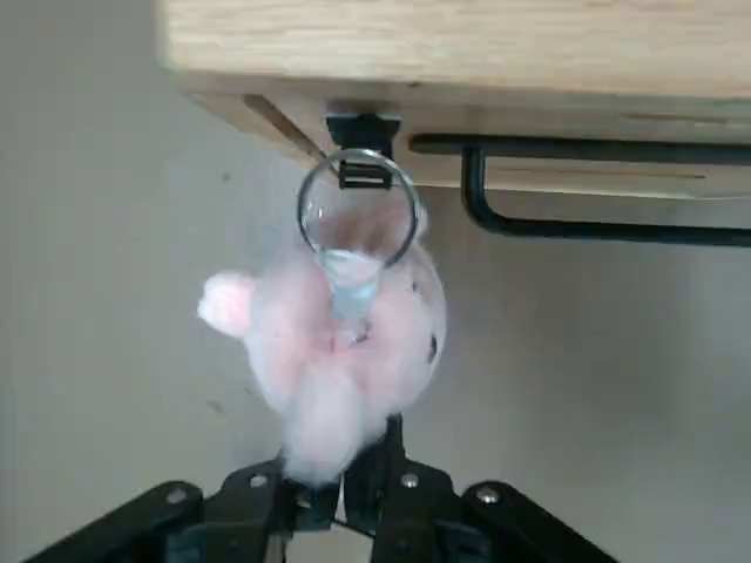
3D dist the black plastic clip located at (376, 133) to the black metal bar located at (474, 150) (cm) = 4.7
